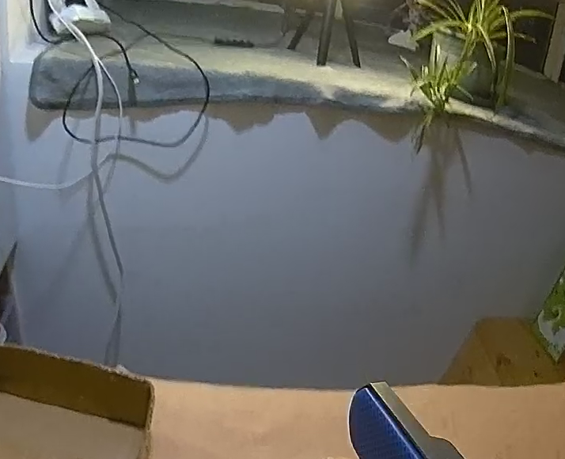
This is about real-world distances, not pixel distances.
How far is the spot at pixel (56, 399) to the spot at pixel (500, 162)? Around 766mm, point to point.
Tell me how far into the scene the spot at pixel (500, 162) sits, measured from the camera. Somewhere near 792mm.
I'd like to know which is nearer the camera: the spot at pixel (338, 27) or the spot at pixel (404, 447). That would be the spot at pixel (404, 447).
